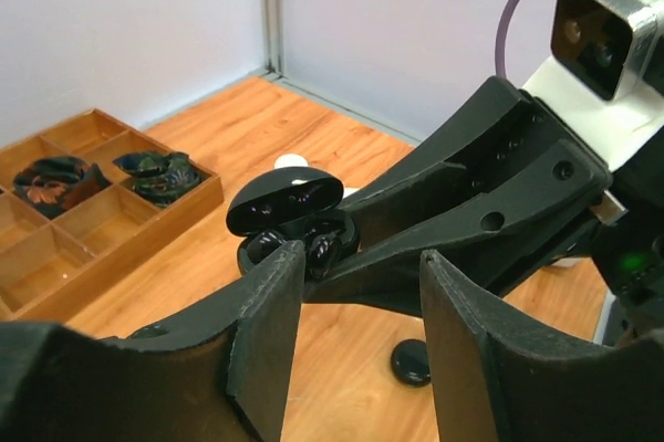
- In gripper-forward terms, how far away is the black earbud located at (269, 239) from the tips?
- 0.4 in
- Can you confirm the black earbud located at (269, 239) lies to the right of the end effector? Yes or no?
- no
